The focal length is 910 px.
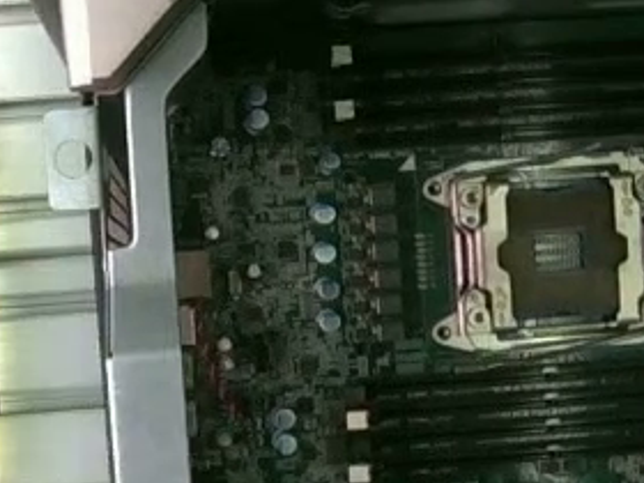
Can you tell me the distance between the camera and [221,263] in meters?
0.351

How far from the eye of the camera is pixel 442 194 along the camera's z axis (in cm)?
36.4

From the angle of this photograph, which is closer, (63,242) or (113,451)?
(113,451)

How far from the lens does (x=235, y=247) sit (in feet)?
1.157

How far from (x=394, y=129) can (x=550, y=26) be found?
0.241 feet

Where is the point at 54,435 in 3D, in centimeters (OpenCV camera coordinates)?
(-10.9, 7.9, 35.4)

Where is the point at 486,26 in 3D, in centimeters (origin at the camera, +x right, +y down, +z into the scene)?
(6.2, -8.3, 36.9)

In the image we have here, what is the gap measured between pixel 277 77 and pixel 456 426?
153mm

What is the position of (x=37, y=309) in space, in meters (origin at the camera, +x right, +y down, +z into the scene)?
(-0.115, 0.027, 0.357)

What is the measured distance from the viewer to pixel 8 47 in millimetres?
361

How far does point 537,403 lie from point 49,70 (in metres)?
0.236

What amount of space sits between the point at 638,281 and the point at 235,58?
17.9 centimetres

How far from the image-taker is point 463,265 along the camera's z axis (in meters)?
0.362

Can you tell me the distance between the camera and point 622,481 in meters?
0.372

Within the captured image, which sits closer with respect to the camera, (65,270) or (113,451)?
(113,451)

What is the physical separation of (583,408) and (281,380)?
11.9cm

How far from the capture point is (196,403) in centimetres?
34.2

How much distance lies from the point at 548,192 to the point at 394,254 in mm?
66

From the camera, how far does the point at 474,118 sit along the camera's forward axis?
36.6 centimetres

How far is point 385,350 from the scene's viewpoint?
0.359m
